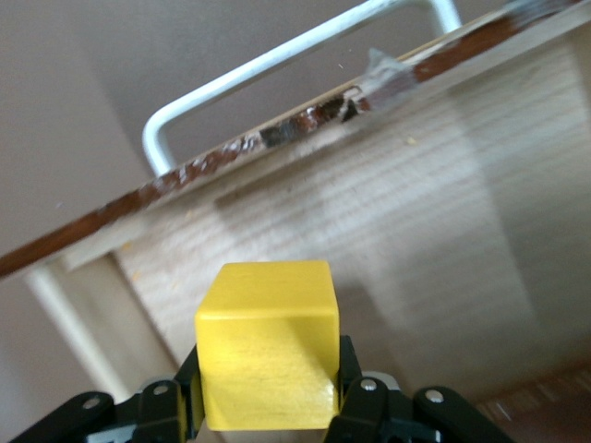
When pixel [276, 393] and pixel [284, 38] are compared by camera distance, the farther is pixel [284, 38].
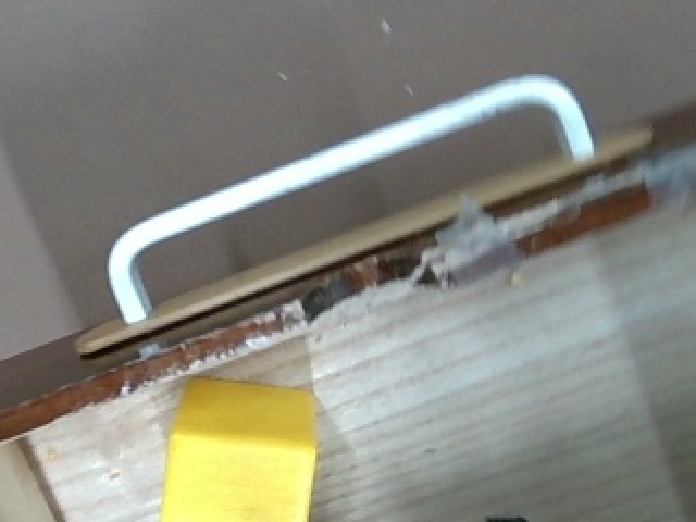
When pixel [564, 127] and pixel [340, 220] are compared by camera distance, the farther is pixel [340, 220].
